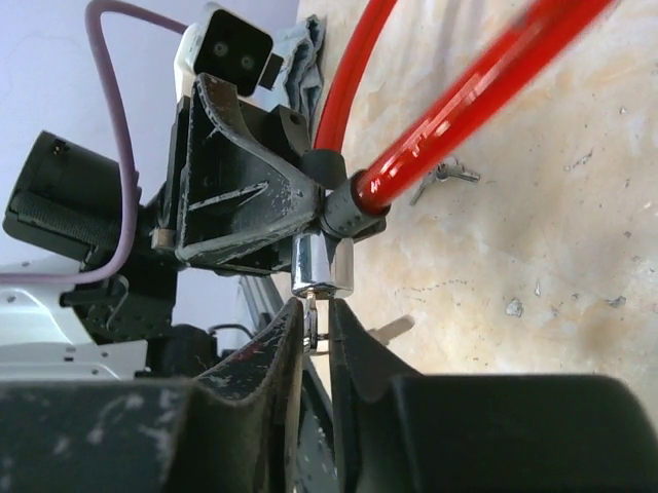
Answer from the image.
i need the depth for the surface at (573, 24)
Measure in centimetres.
The surface at (573, 24) sits about 6.6 centimetres away.

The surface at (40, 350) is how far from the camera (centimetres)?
About 36.2 centimetres from the camera.

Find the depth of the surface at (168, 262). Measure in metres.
It's 0.285 metres away.

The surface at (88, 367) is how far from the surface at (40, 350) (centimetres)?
About 4.3 centimetres, straight-line.

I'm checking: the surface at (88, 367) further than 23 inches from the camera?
No.

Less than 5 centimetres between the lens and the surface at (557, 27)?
No.

